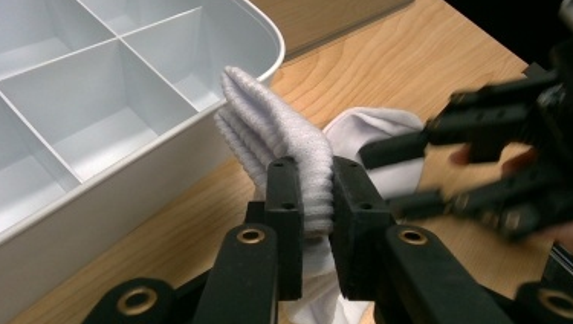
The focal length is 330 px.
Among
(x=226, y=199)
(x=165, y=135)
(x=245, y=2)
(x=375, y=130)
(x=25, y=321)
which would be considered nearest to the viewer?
(x=165, y=135)

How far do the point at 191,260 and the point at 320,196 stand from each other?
0.386ft

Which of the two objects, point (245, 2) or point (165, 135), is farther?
point (245, 2)

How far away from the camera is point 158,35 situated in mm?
196

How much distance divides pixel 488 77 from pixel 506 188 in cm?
28.3

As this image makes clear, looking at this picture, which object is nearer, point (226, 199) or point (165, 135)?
point (165, 135)

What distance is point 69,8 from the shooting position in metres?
0.191

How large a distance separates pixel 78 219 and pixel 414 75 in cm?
32.9

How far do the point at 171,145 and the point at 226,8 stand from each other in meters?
0.106

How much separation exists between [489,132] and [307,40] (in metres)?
0.186

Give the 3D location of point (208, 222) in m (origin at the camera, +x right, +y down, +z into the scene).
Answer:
(-0.047, 0.036, 0.196)

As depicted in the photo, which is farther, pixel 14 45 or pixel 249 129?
pixel 14 45

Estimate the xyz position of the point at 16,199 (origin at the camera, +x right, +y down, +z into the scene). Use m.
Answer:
(-0.142, 0.020, 0.168)

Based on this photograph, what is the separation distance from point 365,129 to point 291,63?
0.090 meters

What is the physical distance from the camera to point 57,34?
22.6 centimetres

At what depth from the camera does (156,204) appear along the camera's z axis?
0.174 metres

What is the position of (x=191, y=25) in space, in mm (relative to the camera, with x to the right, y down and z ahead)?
(-61, -87, 210)

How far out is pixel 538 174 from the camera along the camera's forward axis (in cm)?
16.4

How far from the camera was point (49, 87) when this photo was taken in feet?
0.530

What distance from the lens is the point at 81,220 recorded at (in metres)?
0.121

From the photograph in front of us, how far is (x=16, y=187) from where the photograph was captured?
0.171 metres

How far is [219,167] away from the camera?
0.218 meters

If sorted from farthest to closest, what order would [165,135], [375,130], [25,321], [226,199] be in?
1. [375,130]
2. [226,199]
3. [25,321]
4. [165,135]
